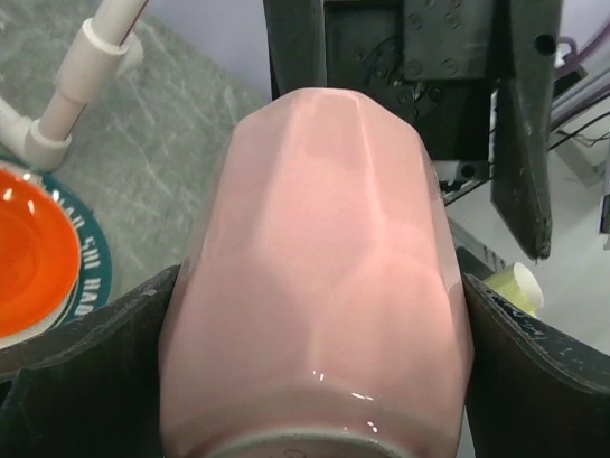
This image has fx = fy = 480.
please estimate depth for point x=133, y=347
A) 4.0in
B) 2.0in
A
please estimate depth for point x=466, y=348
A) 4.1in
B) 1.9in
A
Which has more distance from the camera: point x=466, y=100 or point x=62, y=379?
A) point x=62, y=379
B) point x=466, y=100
B
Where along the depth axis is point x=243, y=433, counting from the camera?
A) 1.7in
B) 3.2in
B
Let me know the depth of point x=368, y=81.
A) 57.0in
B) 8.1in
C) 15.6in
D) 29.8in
B
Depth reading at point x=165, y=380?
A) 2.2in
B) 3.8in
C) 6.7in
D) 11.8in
B
